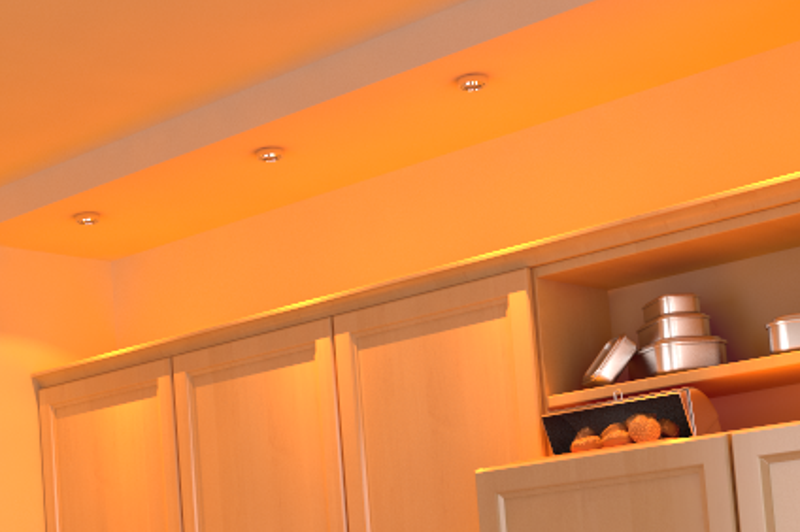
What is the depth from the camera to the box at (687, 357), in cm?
374.9
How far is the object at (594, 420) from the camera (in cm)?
355.1
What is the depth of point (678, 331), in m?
3.722
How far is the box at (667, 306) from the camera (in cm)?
376.0
